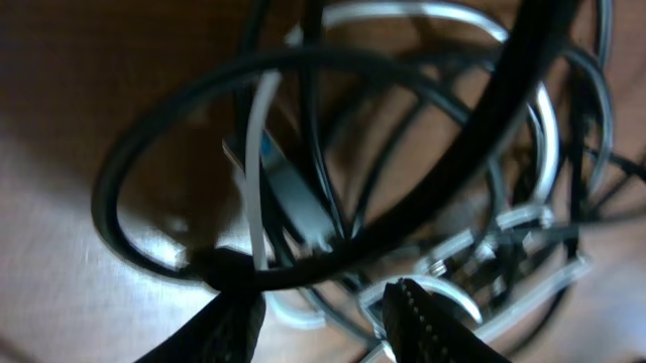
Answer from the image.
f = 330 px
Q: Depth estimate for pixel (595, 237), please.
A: 8.2 inches
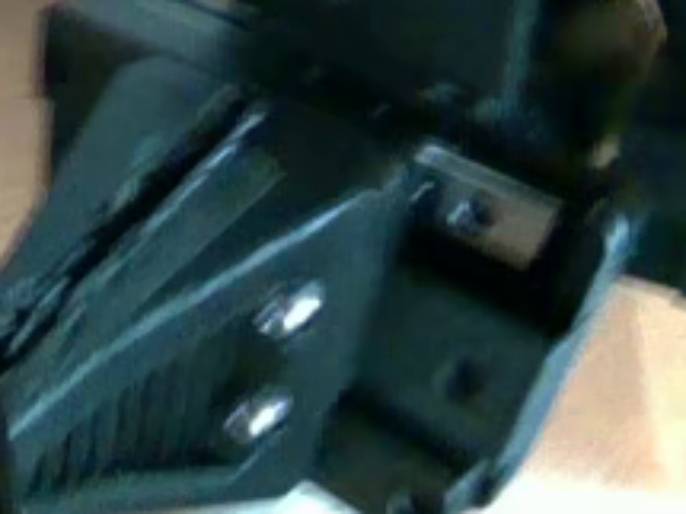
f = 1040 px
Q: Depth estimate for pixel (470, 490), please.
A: 7.2 inches
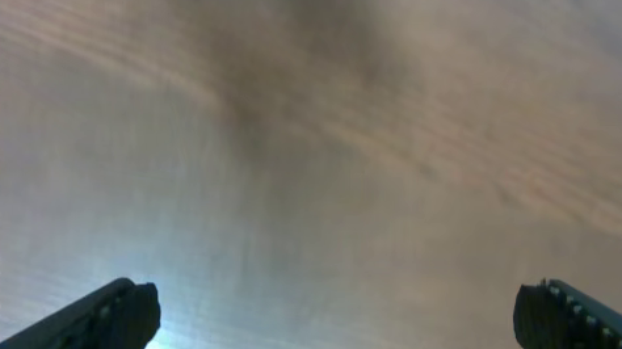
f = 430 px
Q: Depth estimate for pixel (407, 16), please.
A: 15.2 inches
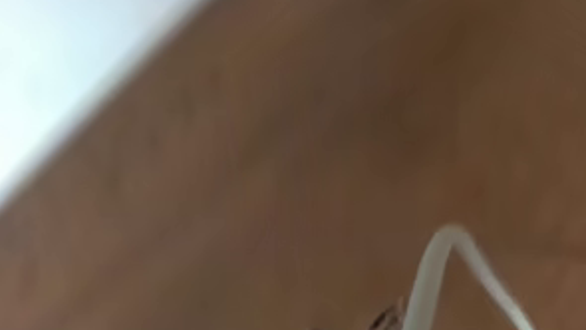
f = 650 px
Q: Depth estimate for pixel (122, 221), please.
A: 15.1 inches
